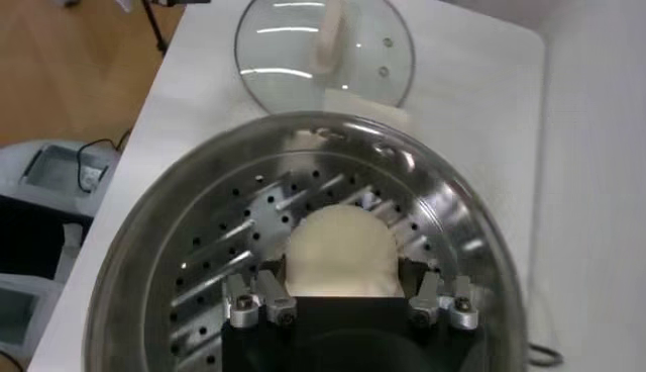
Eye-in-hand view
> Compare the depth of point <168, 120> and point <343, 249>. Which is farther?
point <168, 120>
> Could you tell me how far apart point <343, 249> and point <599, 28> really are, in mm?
roughly 555 mm
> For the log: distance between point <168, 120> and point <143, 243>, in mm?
roughly 280 mm
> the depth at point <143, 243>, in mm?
roughly 248 mm
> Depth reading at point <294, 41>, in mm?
roughly 530 mm
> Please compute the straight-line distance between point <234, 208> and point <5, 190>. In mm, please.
roughly 949 mm
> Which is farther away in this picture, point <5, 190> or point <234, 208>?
point <5, 190>
